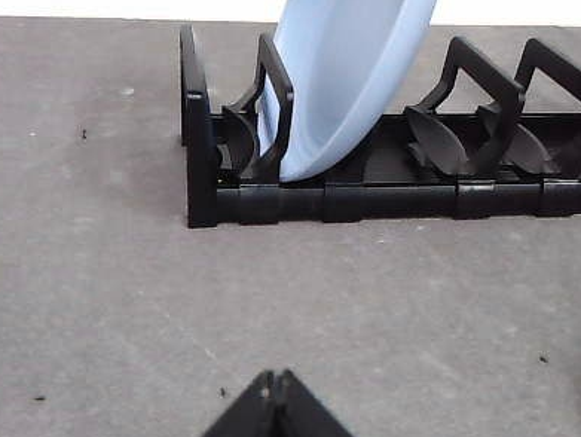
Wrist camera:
1. Where along the depth axis is pixel <508, 110>, counting from the camera?
Around 15.6 inches.
2. Do you have the rack in sight?
yes
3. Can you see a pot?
no
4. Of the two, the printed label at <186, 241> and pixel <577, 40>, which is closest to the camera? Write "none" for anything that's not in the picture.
none
